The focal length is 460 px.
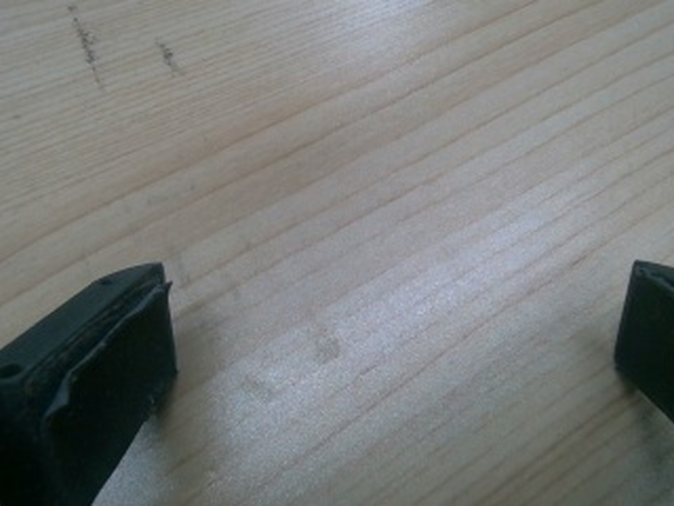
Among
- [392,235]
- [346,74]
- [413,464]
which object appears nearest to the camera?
[413,464]

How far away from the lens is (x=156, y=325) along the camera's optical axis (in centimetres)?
7.9

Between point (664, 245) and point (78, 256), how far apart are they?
140 millimetres

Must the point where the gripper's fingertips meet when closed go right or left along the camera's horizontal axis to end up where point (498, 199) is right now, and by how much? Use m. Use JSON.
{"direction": "right", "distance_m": 0.029}

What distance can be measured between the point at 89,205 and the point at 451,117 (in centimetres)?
9.8

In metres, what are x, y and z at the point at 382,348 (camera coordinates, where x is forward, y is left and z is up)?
(0.098, -0.010, -0.021)

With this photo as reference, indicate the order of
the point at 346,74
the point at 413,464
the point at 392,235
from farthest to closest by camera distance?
the point at 346,74 > the point at 392,235 > the point at 413,464

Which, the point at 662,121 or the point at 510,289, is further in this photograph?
the point at 662,121

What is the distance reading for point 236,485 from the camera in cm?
8.8

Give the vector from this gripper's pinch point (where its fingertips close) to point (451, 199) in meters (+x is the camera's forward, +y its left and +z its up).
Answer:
(0.001, -0.017, 0.021)

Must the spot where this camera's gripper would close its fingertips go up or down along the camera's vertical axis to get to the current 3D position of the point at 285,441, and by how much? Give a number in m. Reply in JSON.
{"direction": "down", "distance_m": 0.030}

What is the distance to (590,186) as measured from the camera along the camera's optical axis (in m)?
0.115

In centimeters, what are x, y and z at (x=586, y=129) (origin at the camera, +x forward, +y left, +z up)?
(12.3, -6.8, 3.4)

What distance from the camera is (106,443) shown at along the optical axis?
6.7cm

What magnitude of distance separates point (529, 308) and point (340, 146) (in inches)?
2.46

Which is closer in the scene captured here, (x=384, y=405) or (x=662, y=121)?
(x=384, y=405)

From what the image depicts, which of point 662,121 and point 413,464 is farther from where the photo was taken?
point 662,121

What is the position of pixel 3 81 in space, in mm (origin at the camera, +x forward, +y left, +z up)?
(136, 98, 51)

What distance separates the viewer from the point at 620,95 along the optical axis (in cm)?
12.8

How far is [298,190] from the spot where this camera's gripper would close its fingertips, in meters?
0.032

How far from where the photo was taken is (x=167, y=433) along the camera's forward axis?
3.63 inches

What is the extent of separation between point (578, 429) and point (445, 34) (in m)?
0.115

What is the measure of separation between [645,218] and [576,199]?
17 mm

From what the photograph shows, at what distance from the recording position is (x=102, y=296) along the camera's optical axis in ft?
0.238

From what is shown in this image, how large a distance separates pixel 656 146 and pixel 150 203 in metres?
0.134

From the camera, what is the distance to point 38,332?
6.4 centimetres

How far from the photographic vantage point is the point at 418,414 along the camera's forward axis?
0.303 ft
